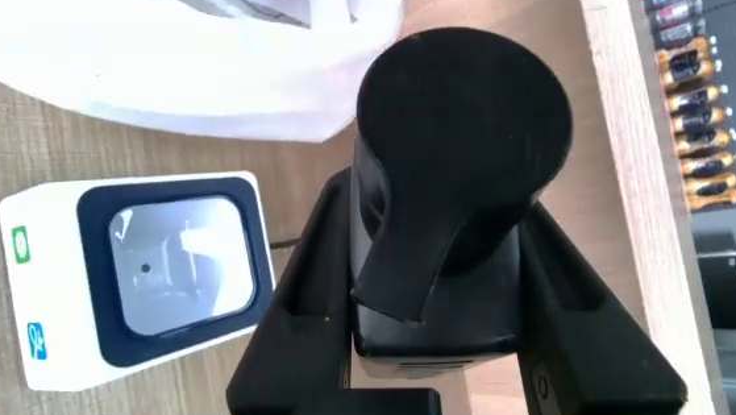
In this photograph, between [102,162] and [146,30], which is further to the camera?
[102,162]

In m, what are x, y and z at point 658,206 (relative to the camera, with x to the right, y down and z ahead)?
(0.188, -0.001, 0.268)

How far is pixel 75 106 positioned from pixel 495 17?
39.7 centimetres

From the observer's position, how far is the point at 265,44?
0.198 m

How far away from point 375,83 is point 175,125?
208 mm

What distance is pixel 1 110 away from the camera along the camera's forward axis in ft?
0.766

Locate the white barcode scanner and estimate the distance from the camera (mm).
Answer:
[149, 279], 220 mm

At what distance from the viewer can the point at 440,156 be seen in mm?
62

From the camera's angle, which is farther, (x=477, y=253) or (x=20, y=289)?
(x=20, y=289)

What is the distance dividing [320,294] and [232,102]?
17.5 cm

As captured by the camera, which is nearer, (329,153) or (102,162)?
(102,162)

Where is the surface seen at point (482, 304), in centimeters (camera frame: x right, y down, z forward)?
(2.2, 1.9, 8.2)

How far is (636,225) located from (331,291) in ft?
0.873

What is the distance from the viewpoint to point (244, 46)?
19.2 cm

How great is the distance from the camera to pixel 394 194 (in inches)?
2.42

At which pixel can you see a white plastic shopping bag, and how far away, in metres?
(162,61), 0.185 metres

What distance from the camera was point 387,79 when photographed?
6.5cm

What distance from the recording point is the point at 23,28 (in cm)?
15.7

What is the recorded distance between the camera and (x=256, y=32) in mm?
190
